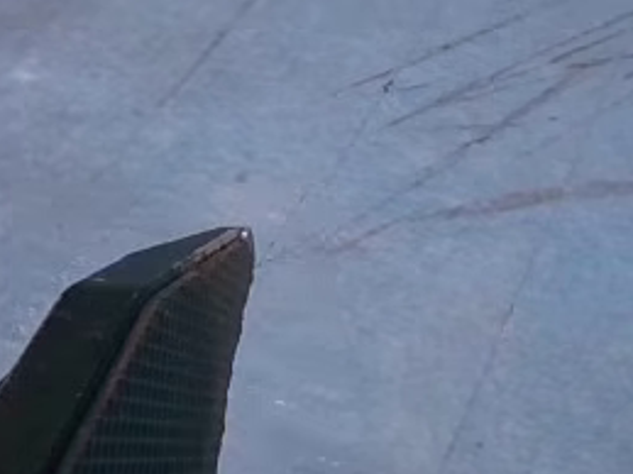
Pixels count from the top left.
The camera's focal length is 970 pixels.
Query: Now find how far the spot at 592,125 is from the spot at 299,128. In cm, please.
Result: The direct distance between the spot at 299,128 and the spot at 592,125 works out to 5.3 cm.
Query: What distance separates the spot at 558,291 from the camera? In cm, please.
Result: Along the camera's viewing axis, the spot at 558,291 is 14.8 cm out.
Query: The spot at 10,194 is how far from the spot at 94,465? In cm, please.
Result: The direct distance between the spot at 94,465 and the spot at 10,194 works out to 11.2 cm.
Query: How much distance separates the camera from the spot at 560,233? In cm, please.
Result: The spot at 560,233 is at a depth of 15.5 cm.
